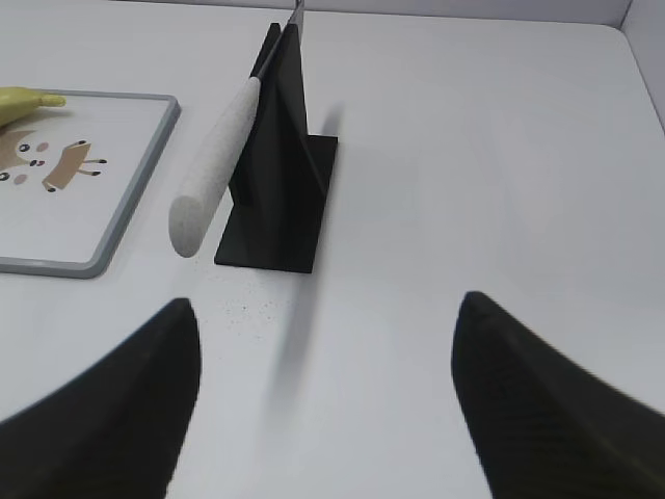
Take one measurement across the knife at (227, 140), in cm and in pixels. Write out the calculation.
True span ≈ 2.1 cm
Edge pixels: (209, 132), (243, 148)
Span in pixels = sqrt((243 - 209)^2 + (148 - 132)^2) = 38 px
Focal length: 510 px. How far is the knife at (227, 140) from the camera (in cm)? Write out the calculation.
Distance = focal length * true span / span in pixels = 510 * 2.1 / 38 = 28.2 cm
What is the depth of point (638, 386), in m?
0.331
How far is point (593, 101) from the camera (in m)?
0.510
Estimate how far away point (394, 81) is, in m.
0.541
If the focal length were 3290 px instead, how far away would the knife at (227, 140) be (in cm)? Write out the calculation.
Distance = focal length * true span / span in pixels = 3290 * 2.1 / 38 = 181.8 cm
